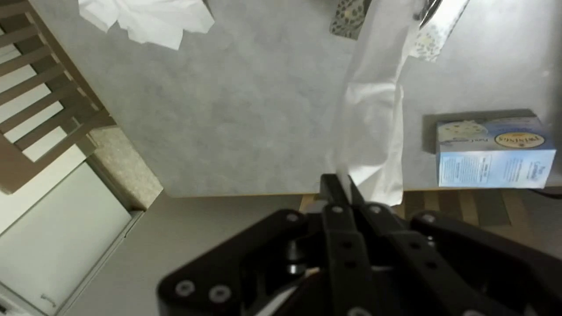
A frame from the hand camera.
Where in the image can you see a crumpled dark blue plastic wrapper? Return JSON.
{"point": null}
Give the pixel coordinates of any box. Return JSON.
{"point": [428, 41]}
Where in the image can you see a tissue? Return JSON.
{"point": [373, 123]}
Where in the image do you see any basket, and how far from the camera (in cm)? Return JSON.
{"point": null, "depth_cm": null}
